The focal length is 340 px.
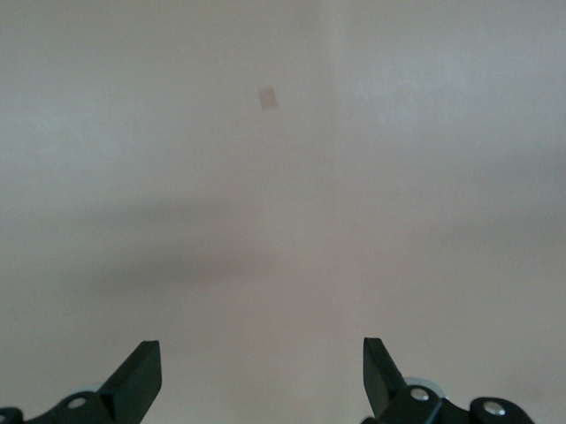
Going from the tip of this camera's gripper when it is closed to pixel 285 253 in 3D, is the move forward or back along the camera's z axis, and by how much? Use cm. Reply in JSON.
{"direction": "forward", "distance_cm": 39.5}

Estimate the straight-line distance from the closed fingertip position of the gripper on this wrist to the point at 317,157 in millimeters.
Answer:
396

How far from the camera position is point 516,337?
0.596m

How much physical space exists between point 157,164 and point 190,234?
120mm

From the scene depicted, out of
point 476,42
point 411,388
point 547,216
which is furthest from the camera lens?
point 547,216

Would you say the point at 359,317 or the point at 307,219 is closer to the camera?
the point at 307,219

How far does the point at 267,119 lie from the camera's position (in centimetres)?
51.3

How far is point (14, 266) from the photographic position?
0.561 metres

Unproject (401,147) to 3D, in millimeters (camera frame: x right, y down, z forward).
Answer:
(176, -104, 523)

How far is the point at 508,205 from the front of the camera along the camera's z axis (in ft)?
1.782

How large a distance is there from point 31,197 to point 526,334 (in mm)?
859

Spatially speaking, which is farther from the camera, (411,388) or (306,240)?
(306,240)

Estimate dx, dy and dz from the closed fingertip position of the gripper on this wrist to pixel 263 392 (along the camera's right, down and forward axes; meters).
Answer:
(-0.031, 0.259, 0.454)

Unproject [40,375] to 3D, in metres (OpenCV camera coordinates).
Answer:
(-0.438, 0.286, 0.606)

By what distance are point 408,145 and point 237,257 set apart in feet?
1.053

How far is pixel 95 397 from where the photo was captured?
10.6cm

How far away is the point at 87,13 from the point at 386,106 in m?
0.447

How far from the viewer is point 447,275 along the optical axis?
1.868 ft

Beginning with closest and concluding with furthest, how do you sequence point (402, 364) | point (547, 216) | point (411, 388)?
point (411, 388) → point (547, 216) → point (402, 364)

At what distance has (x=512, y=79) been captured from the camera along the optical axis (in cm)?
50.1

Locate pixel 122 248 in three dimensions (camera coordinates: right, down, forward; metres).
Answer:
(-0.266, 0.054, 0.556)

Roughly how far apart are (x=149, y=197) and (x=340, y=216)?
0.994 feet

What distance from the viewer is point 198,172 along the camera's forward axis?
529 millimetres

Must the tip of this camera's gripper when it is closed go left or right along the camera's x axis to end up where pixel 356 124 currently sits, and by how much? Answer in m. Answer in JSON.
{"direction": "right", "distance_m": 0.117}

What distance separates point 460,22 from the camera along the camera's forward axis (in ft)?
1.587

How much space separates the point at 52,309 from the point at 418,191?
63.9 cm
